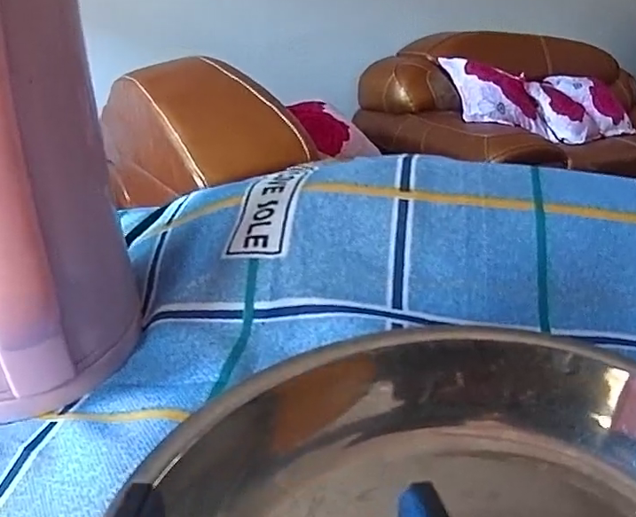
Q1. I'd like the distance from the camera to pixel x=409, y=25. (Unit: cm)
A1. 262.0 centimeters

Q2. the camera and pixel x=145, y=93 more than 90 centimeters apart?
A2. yes

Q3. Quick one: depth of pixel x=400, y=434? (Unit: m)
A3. 0.202 meters

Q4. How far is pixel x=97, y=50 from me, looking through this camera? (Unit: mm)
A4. 2004 millimeters

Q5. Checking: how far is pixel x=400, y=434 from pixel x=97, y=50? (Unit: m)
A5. 2.238 meters

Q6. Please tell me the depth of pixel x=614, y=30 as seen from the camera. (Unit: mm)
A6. 3286 millimeters

